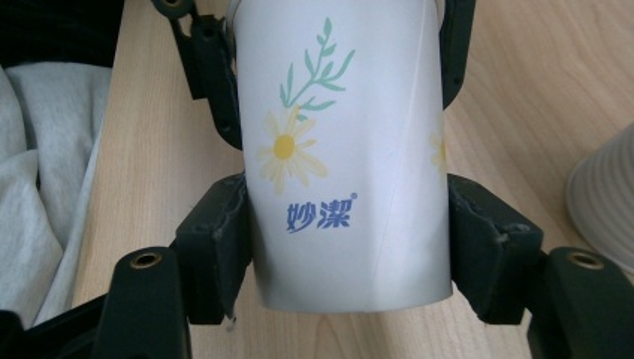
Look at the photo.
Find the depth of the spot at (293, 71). About 71 millimeters
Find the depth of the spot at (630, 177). About 133 millimeters
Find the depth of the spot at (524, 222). About 69 millimeters
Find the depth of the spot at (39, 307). About 166 millimeters
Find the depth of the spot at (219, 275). About 67 millimeters
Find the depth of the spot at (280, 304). About 77 millimeters
